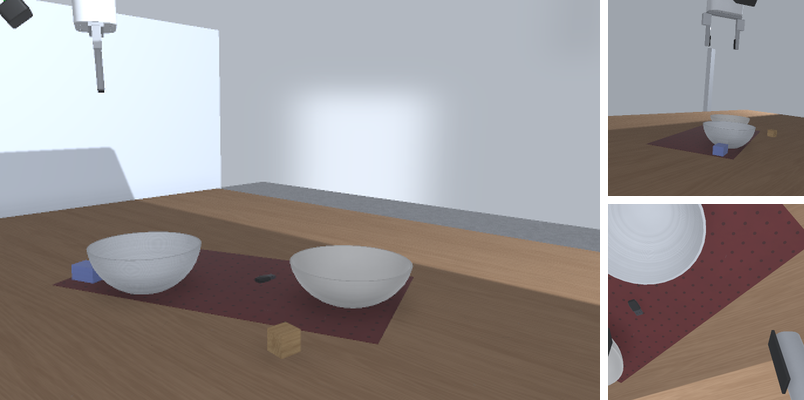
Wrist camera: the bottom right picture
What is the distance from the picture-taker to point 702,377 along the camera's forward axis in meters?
0.60

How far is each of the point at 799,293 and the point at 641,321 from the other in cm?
27.5

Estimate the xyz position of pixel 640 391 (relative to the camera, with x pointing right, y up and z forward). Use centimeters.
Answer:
(-15.1, -20.4, 63.7)

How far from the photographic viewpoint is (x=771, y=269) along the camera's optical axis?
43.5cm

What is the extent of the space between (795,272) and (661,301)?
0.724 ft

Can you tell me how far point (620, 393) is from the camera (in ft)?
2.11

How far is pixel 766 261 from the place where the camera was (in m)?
0.43

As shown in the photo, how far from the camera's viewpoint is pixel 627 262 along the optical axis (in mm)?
383

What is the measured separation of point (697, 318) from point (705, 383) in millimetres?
193

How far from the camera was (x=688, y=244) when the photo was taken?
1.212ft

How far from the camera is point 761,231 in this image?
39.6 centimetres

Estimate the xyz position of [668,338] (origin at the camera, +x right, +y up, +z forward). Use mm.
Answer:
(-71, -69, 529)

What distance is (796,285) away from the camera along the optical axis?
17.96 inches

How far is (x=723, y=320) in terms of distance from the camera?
0.50 metres

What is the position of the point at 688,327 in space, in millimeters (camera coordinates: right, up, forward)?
(-32, -47, 511)
